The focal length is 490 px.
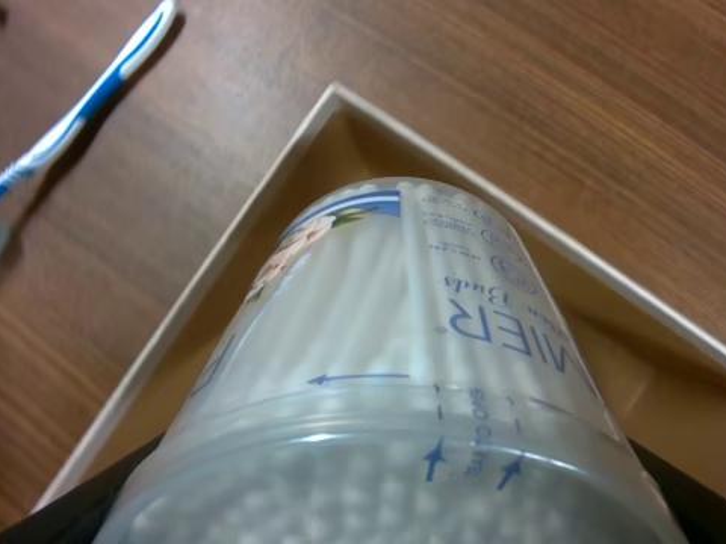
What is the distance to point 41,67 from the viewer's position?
28.7 cm

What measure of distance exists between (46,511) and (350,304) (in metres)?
0.05

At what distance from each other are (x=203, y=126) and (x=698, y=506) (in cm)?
27.3

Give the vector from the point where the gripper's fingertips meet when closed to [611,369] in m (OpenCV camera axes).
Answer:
(0.119, 0.015, 0.144)

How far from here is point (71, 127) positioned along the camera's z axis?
0.27m

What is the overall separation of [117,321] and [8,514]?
118 millimetres

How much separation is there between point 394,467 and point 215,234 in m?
0.23

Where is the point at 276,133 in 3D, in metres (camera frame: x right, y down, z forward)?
(-0.046, -0.075, 0.268)

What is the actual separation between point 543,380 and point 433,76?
0.23 meters

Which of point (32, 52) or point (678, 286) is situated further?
point (32, 52)

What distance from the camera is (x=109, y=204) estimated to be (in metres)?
0.28

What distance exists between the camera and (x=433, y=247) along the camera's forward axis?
8.8cm

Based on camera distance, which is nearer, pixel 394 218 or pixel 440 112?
pixel 394 218

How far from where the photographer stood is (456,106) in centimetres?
25.7

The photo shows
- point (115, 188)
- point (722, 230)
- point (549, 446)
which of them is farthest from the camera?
point (115, 188)

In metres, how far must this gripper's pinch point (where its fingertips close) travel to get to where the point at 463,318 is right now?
0.04

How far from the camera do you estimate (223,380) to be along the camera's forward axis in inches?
2.84

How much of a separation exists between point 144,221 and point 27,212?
2.63 inches

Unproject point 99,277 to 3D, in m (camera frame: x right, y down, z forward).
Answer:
(-0.142, 0.003, 0.277)

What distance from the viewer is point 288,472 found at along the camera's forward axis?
57 mm

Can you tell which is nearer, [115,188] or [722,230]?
[722,230]

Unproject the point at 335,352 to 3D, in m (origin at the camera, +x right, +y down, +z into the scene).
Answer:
(-0.004, 0.011, 0.067)

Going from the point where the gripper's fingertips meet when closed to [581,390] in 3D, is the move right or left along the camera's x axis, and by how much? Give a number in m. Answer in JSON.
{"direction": "right", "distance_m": 0.026}

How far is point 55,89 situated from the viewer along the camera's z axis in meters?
0.29

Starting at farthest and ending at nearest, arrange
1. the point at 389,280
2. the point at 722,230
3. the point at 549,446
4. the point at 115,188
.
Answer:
the point at 115,188 → the point at 722,230 → the point at 389,280 → the point at 549,446

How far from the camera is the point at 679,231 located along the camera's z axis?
240mm

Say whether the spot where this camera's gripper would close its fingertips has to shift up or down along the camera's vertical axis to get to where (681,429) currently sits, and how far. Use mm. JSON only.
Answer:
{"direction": "down", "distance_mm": 31}
